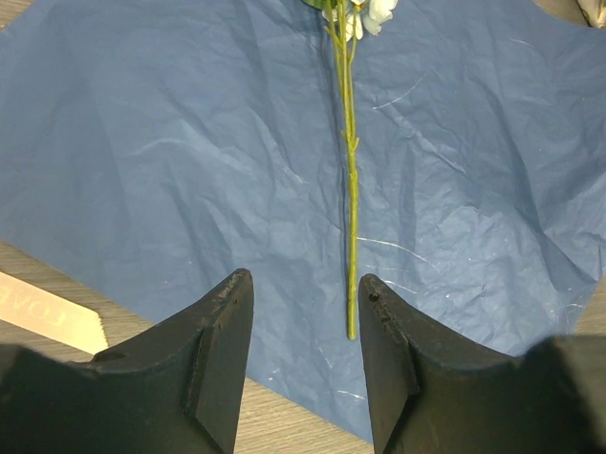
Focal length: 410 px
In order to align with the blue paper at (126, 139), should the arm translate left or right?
It's left for the blue paper at (126, 139).
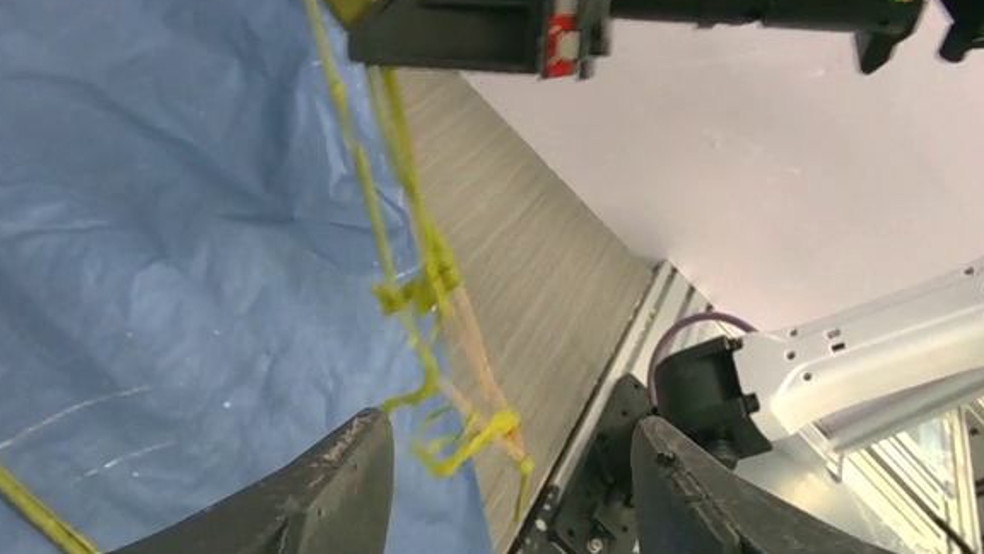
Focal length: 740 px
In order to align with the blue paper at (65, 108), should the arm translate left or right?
It's left for the blue paper at (65, 108).
